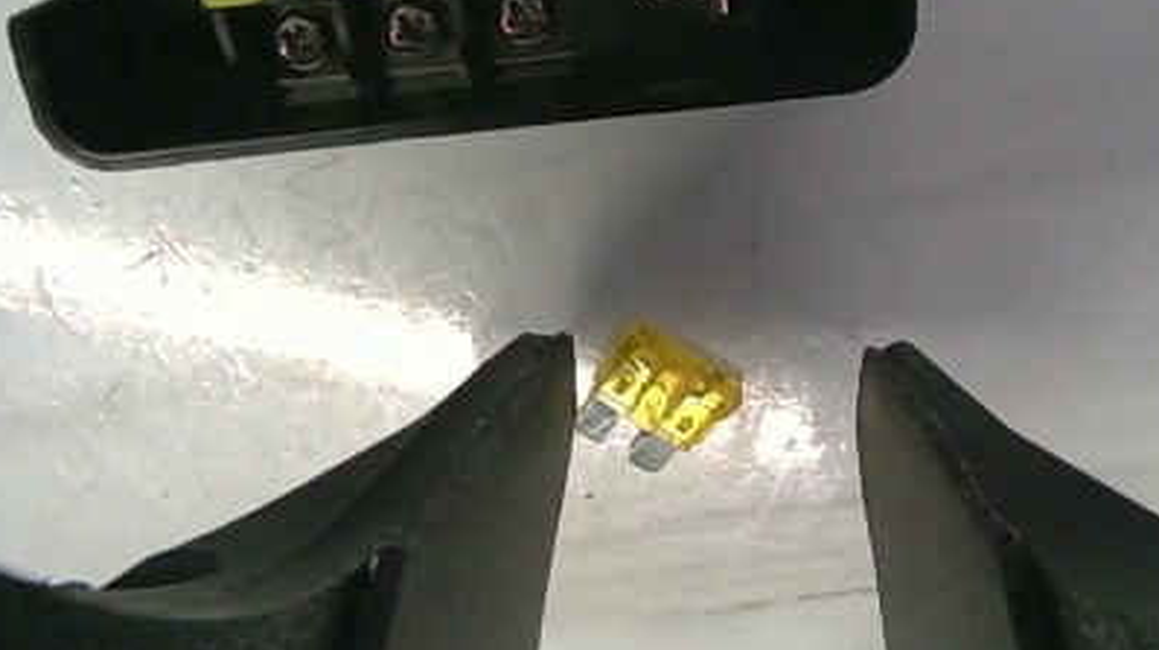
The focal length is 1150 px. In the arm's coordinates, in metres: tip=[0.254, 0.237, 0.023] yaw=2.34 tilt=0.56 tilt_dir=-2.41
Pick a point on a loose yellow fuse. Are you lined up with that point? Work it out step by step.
Loose yellow fuse: pixel (665, 392)
Spot straight below the gripper: (693, 338)
Offset right in the picture ≈ -0.004 m
Offset up in the picture ≈ -0.007 m
Picture right, in the arm's axes = (cos(yaw), sin(yaw)) = (cos(2.34), sin(2.34)) = (-0.696, 0.718)
Picture up, in the arm's axes = (-sin(yaw), cos(yaw)) = (-0.718, -0.696)
Move = offset right · picture right + offset up · picture up = -0.004 · (-0.696, 0.718) + (-0.007) · (-0.718, -0.696) = (0.008, 0.002) m
Goal = tip + move = (0.254, 0.237) + (0.008, 0.002) = (0.262, 0.239) m
Distance to move = √(0.008² + 0.002²) = 0.008 m
Lined up (within 0.02 m)? 0.008 < 0.02, so yes
